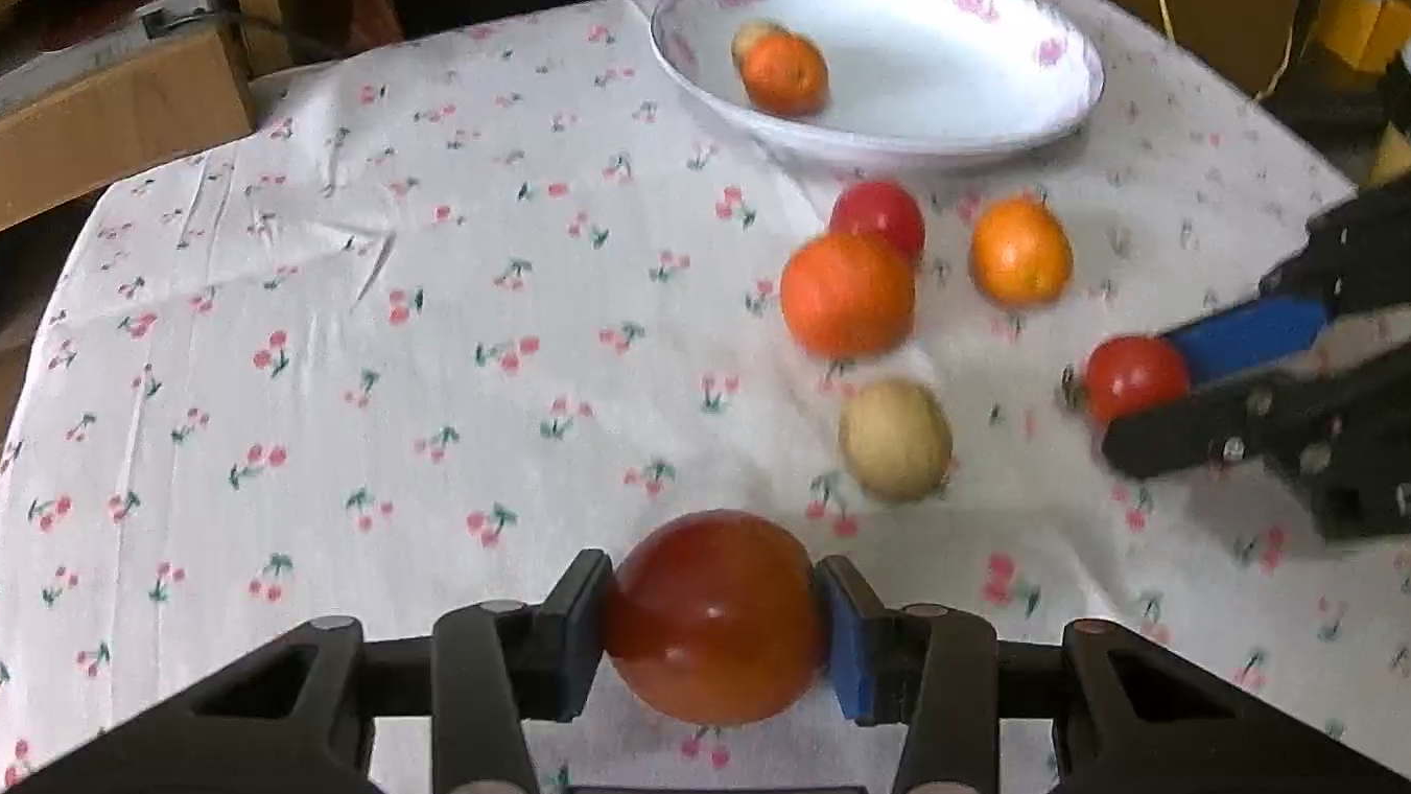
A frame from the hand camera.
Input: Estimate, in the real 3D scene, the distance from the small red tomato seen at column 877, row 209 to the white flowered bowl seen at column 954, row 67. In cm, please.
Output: 14.1 centimeters.
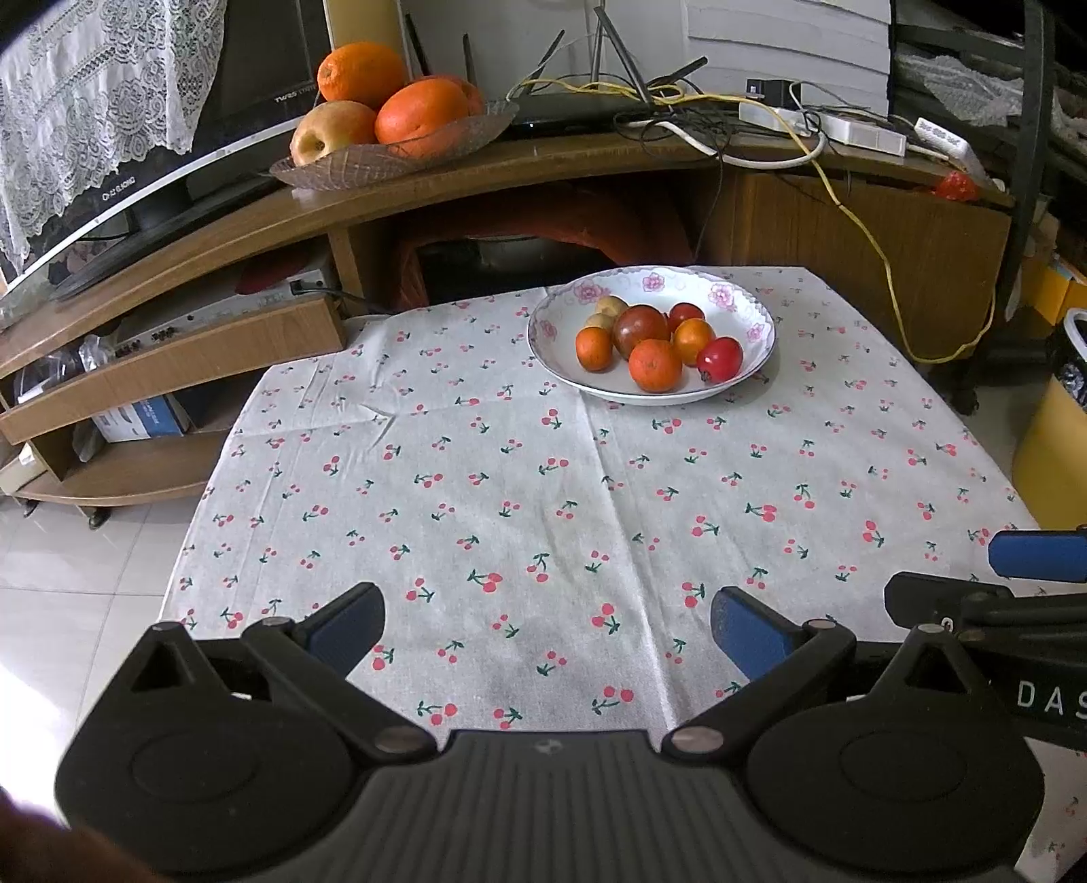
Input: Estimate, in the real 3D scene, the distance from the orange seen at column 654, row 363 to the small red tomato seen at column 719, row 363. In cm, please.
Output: 4.4 centimeters.
